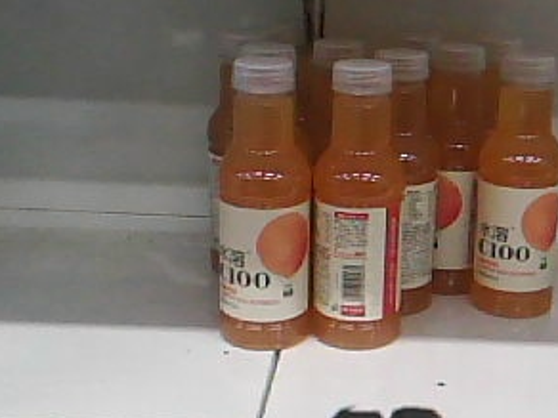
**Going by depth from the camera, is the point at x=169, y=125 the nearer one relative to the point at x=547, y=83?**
nope

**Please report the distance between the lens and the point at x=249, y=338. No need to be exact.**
659 millimetres

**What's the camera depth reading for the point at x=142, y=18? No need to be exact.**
846 millimetres

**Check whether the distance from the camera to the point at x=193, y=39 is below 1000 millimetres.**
yep

